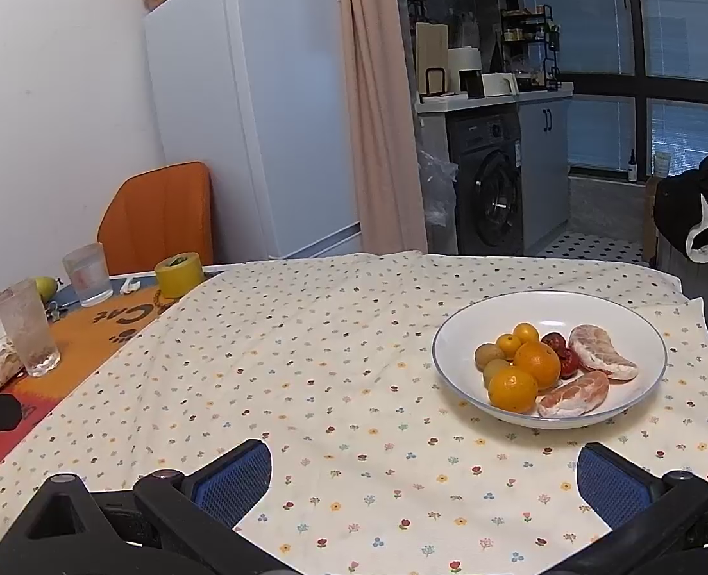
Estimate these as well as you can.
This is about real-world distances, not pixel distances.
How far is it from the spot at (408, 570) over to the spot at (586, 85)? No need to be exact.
Approx. 116 inches.
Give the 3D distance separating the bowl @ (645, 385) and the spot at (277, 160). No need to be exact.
Approx. 42 inches.
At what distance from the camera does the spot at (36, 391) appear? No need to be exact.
Approx. 21 inches.
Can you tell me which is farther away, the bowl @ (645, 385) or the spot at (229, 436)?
The spot at (229, 436).
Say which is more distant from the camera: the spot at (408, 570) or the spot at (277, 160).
The spot at (277, 160).
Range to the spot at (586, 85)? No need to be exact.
Approx. 97 inches.
